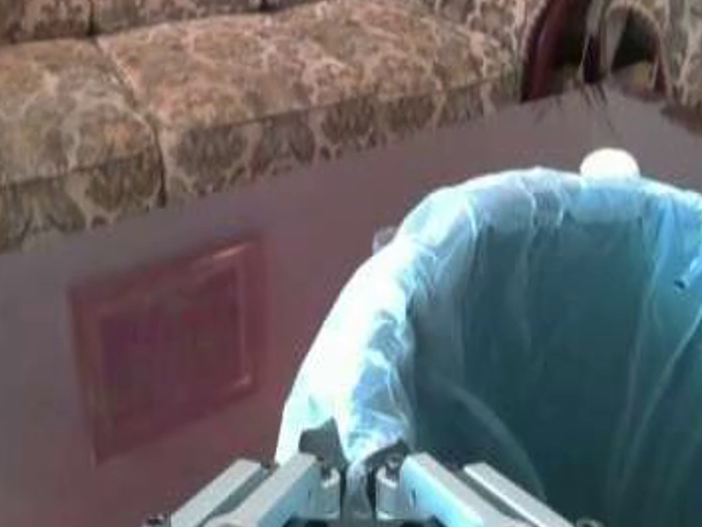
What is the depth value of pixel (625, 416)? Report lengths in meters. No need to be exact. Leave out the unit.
0.31
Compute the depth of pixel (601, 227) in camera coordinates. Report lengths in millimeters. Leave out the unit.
302
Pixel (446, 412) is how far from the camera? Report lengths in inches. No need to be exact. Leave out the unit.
11
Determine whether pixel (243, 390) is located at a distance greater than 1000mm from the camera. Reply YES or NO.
NO
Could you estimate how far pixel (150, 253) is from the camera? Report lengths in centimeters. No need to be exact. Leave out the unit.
93
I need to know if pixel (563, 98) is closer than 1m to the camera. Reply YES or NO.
NO
